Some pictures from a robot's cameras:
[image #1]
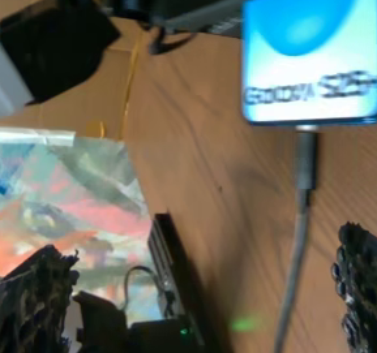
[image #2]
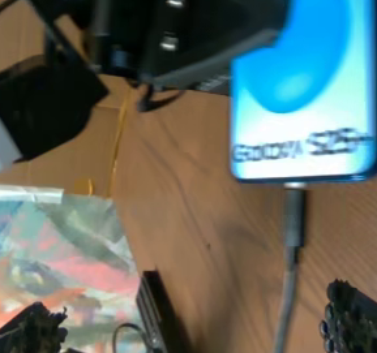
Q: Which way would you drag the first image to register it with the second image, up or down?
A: Down.
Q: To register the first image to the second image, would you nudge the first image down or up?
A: Down.
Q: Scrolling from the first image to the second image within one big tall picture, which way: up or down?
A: Up.
